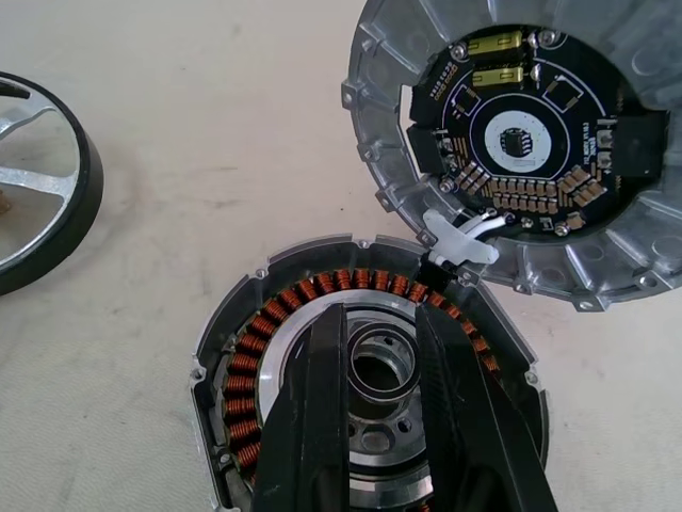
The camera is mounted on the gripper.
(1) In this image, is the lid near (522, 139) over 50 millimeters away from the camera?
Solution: yes
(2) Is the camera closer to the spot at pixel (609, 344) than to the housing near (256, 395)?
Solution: no
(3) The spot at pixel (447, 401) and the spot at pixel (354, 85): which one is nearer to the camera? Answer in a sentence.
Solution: Comparing the spot at pixel (447, 401) with the spot at pixel (354, 85), the nearer to the camera is the spot at pixel (447, 401).
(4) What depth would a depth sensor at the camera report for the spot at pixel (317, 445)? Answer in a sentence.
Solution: The z-distance from the camera to the spot at pixel (317, 445) is 61 millimeters.
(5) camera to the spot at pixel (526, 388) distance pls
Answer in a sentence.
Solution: The camera depth at the spot at pixel (526, 388) is 112 millimeters.
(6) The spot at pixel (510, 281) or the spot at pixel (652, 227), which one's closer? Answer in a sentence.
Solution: Out of the spot at pixel (652, 227) and the spot at pixel (510, 281), closest to the camera is the spot at pixel (652, 227).
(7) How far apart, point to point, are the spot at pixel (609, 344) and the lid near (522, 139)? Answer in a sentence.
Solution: The distance separating the spot at pixel (609, 344) and the lid near (522, 139) is roughly 101 millimeters.
